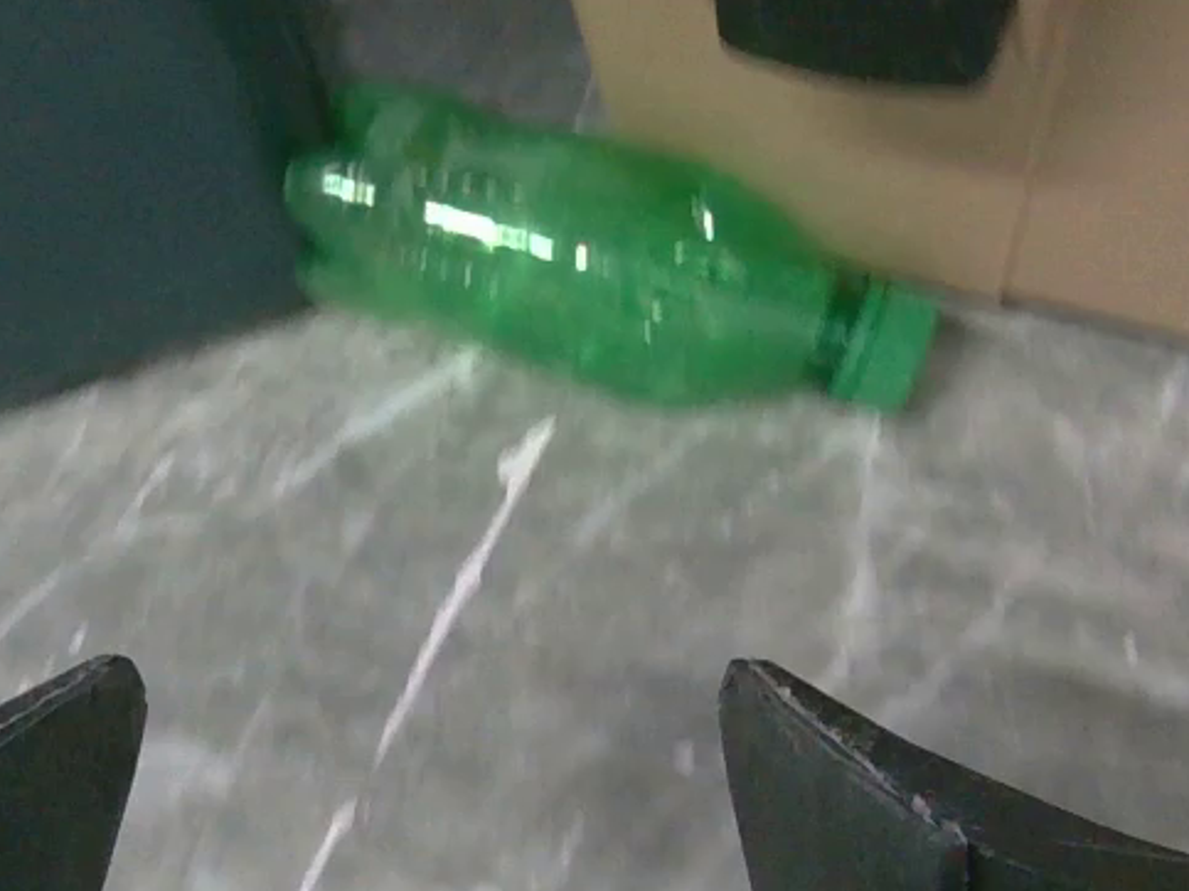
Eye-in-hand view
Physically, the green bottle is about 164 millimetres in length.
